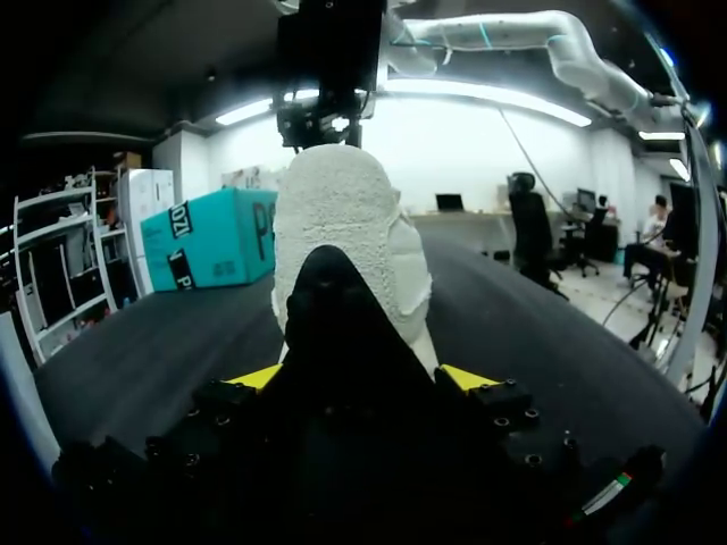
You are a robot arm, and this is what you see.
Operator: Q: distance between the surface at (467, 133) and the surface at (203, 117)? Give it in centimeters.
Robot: 381.9
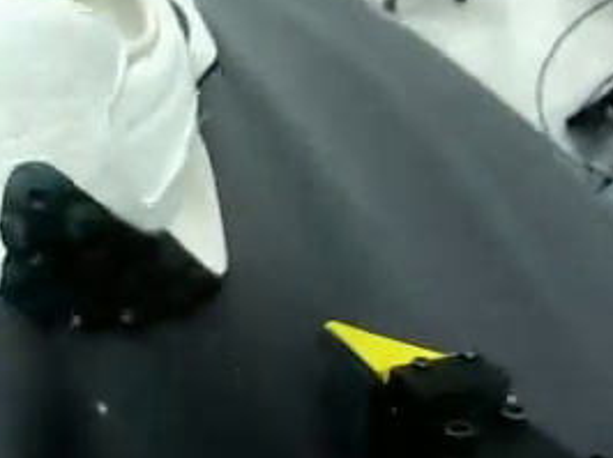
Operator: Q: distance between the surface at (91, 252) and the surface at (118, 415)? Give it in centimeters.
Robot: 5.9
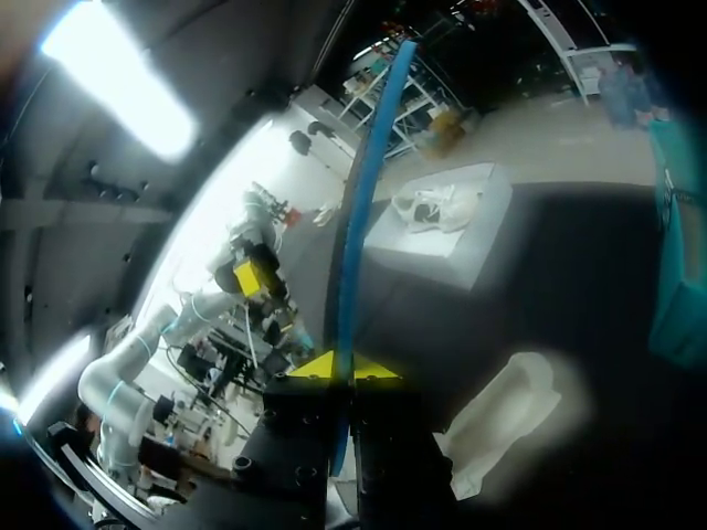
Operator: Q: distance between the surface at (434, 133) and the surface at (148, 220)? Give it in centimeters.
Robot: 472.7
